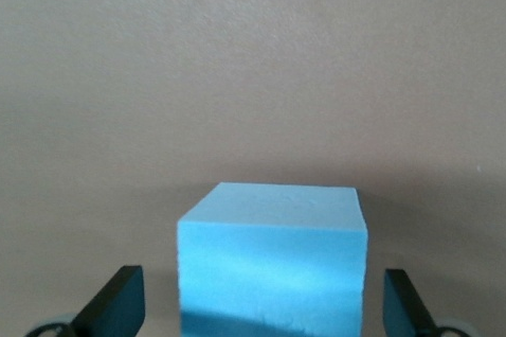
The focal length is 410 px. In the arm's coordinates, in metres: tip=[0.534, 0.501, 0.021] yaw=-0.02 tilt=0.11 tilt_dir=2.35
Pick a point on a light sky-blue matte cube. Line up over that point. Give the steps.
Light sky-blue matte cube: at (271, 280)
Going straight down, the gripper lands at: (267, 277)
Error right in the image: about 0.006 m
Error up in the image: about 0.014 m
Image right, in the arm's axes = (cos(yaw), sin(yaw)) = (cos(-0.02), sin(-0.02)) = (1.000, -0.020)
Image up, in the arm's axes = (-sin(yaw), cos(yaw)) = (0.020, 1.000)
Move = error right * image right + error up * image up = 0.006 * (1.000, -0.020) + 0.014 * (0.020, 1.000) = (0.006, 0.014) m
Target = tip + move = (0.534, 0.501) + (0.006, 0.014) = (0.540, 0.515) m
Distance to move = sqrt(0.006^2 + 0.014^2) = 0.015 m
Lined up to begin with (within 0.02 m)? 0.015 < 0.02, so yes
